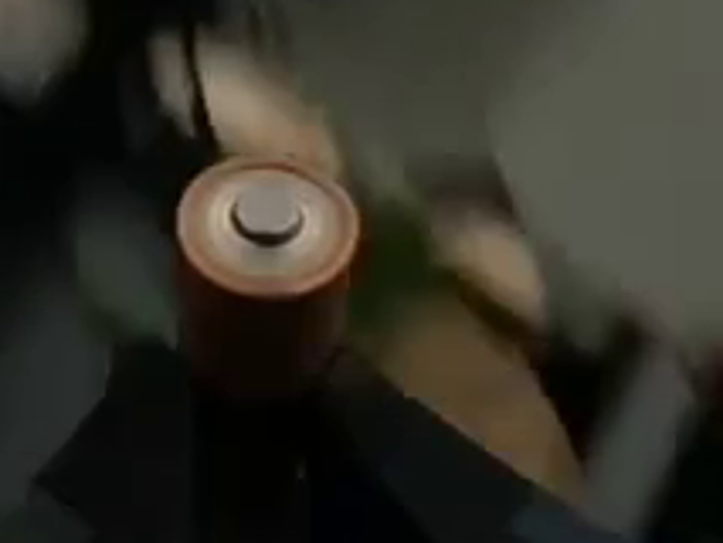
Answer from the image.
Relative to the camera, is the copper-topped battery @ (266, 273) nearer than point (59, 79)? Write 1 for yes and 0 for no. 1
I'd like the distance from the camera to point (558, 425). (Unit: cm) I'd say 65.4 centimeters.
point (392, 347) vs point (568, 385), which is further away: Point (568, 385) lies farther out.
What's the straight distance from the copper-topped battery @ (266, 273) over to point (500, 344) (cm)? 59.1 centimeters or so.
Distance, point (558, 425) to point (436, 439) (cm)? The distance is about 58.1 centimeters.
